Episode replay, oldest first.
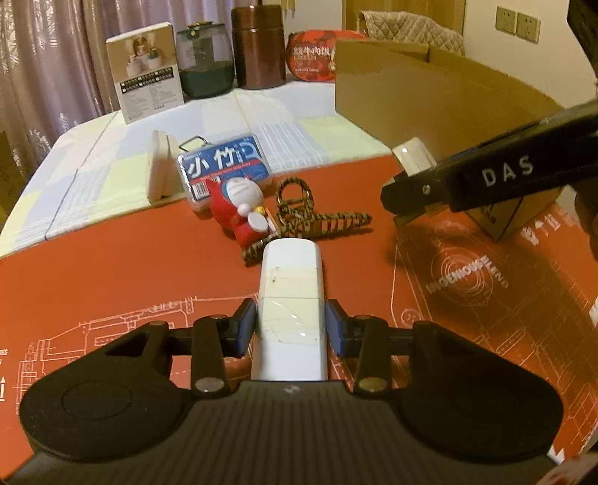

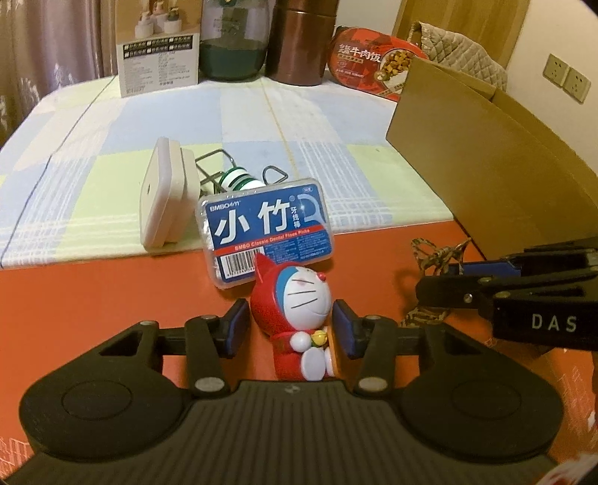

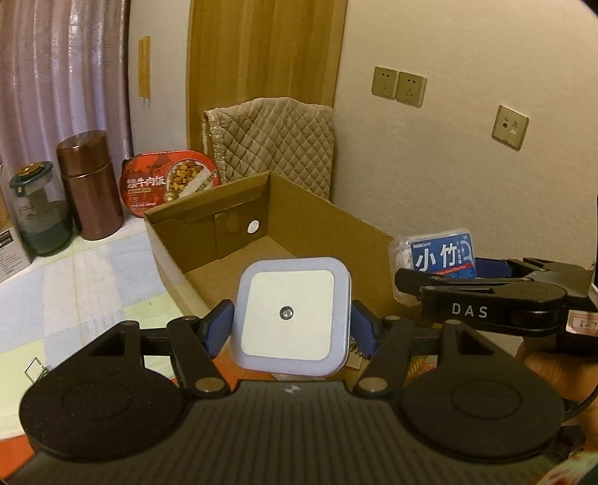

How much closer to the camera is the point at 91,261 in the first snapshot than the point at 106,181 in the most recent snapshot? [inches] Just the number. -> 8.1
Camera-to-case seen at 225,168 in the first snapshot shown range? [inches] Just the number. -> 9.9
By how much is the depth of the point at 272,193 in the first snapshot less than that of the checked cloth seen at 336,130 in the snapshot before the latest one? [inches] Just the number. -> 2.5
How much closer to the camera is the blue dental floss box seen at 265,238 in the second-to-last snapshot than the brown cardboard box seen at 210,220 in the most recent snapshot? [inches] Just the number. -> 8.9
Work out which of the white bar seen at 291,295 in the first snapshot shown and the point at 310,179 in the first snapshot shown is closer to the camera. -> white bar seen at 291,295 in the first snapshot shown
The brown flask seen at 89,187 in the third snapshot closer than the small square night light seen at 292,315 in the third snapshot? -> no
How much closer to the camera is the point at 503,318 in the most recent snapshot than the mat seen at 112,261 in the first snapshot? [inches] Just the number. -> 4.5
